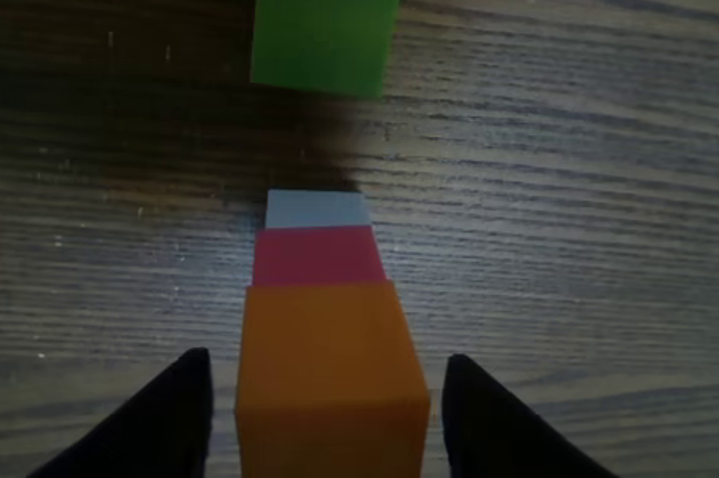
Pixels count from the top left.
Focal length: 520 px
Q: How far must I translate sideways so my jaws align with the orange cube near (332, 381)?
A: Right 0.002 metres
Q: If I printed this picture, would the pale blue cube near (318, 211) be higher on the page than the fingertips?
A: Yep
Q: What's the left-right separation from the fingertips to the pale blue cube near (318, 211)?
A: Left 0.002 metres
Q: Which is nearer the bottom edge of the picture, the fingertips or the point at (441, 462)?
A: The point at (441, 462)
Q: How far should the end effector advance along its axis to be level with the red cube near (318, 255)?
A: 0.016 metres
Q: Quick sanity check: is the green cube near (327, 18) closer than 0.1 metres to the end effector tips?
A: Yep
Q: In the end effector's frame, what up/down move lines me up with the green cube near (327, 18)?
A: Up 0.062 metres
